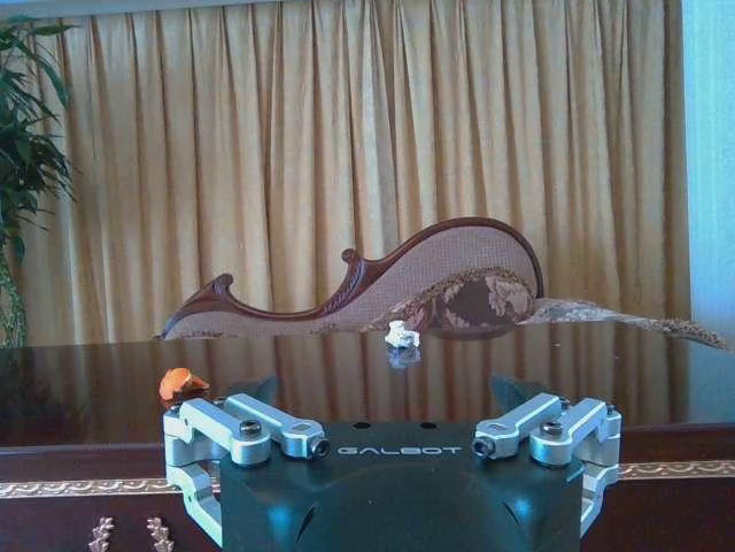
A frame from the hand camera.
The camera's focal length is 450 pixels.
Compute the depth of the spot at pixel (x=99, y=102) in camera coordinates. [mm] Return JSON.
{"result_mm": 2476}

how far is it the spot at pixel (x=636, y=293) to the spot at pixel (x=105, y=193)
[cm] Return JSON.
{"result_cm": 300.9}

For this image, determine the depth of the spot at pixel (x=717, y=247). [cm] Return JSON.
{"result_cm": 184.9}

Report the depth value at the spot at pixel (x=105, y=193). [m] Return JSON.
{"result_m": 2.499}

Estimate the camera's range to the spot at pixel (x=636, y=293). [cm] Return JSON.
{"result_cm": 246.4}

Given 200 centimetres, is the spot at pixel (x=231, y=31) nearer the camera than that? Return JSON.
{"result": false}

